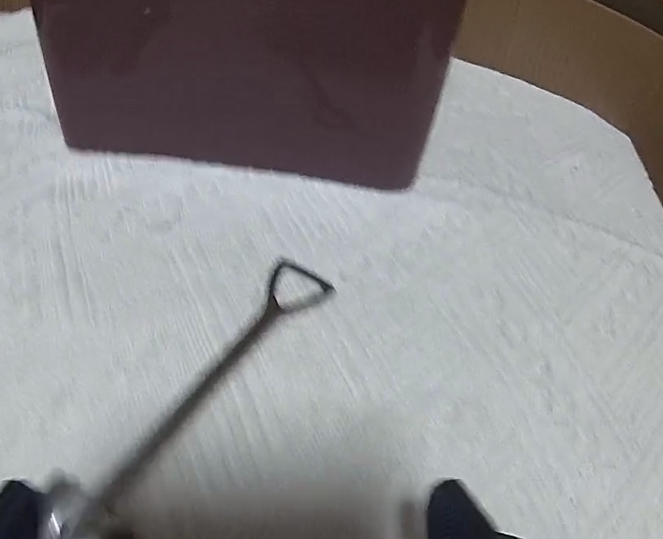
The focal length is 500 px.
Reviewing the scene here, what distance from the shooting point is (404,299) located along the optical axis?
187mm

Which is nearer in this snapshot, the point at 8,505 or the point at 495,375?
the point at 8,505

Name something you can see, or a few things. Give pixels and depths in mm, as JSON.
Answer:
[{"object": "shovel-shaped spoon", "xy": [186, 408], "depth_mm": 143}, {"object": "maroon utensil holder", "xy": [248, 60], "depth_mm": 188}]

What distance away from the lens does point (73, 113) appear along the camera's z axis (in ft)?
0.693

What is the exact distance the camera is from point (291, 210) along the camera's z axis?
212 millimetres

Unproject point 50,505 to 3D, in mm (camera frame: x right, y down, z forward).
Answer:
(-76, 65, 110)

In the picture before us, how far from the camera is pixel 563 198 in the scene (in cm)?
25.5

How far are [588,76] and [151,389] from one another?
0.389 metres

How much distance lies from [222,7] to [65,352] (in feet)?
0.464

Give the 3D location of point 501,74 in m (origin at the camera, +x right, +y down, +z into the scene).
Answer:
(0.139, -0.155, 0.359)

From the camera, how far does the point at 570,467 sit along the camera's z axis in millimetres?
149

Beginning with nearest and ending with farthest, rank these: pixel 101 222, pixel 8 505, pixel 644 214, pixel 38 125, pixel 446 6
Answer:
pixel 8 505, pixel 446 6, pixel 101 222, pixel 38 125, pixel 644 214

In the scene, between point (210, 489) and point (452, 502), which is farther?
point (210, 489)

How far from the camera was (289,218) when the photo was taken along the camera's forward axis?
0.208 metres

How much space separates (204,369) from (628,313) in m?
0.190

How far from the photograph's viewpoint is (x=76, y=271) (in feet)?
0.566

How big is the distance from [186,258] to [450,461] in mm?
120

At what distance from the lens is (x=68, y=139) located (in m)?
0.223
